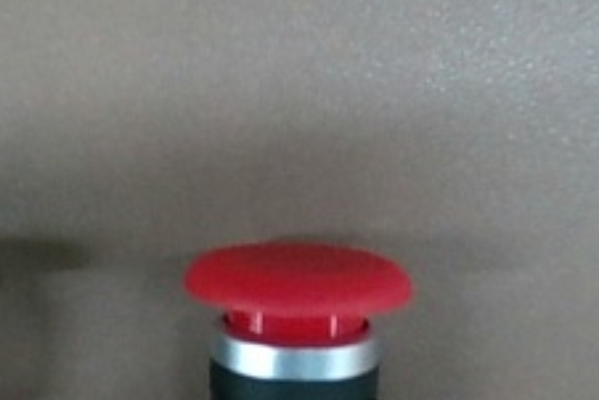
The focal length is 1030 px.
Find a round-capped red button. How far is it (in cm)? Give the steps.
Location: (287, 292)
Opposite edges: (189, 294), (409, 294)
Size in pixels = 409 - 189 = 220 px
Physical size ~ 3.8 cm
Distance = focal length * physical size / size in pixels = 1030 * 3.8 / 220 = 17.8 cm
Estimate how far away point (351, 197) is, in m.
0.19
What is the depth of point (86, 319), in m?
0.20
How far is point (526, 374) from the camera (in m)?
0.20
